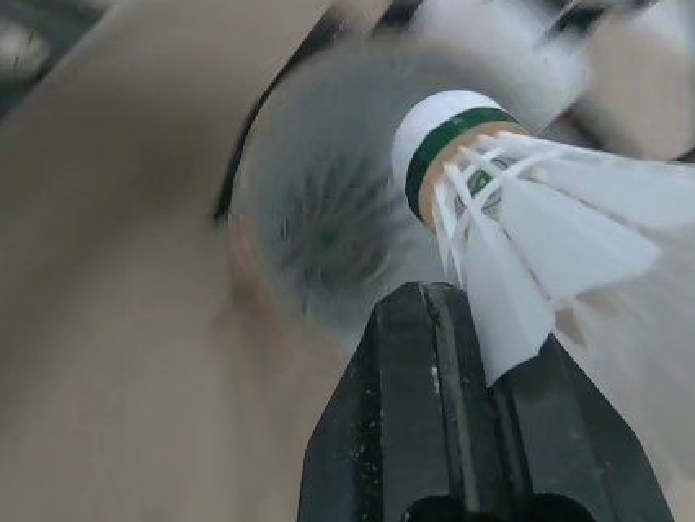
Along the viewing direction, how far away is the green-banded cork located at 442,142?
10.1 centimeters
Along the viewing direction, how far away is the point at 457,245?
8.5 centimeters
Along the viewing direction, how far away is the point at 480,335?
7.1 centimeters
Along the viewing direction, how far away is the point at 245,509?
20.7 centimeters
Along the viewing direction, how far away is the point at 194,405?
21.8 centimeters
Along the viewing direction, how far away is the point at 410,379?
6.6 centimeters
